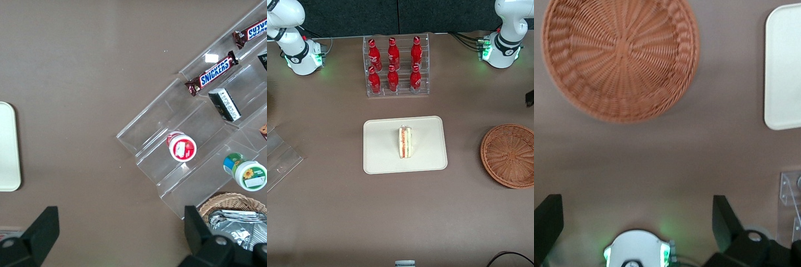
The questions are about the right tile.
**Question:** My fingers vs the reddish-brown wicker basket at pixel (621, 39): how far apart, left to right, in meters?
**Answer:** 0.061 m left

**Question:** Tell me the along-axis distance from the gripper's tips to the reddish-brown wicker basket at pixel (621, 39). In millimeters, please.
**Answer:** 374 mm

